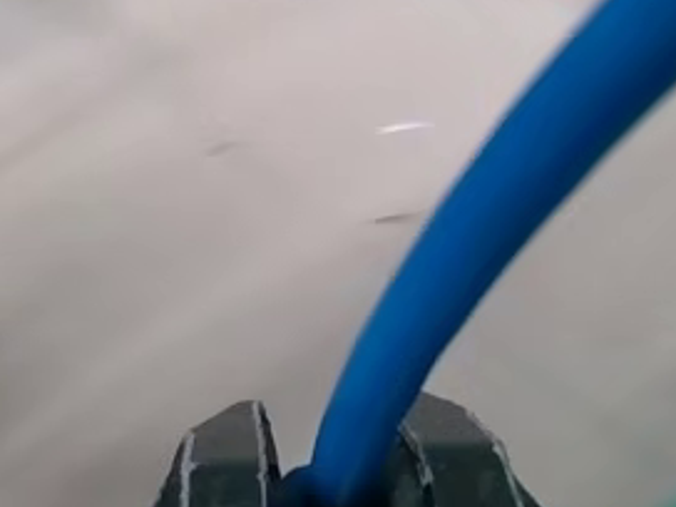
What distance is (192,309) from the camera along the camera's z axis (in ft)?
0.988

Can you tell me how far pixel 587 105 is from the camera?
0.214 ft

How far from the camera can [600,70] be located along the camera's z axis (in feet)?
0.212

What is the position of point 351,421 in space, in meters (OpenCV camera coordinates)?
(0.001, 0.013, 0.076)

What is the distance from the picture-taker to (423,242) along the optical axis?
70 mm

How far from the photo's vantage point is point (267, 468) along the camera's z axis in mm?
78

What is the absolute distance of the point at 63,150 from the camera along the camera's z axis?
379 mm

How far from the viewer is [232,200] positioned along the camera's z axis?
341 mm

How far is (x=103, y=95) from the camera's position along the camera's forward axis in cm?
40.6

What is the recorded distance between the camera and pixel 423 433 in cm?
8.1
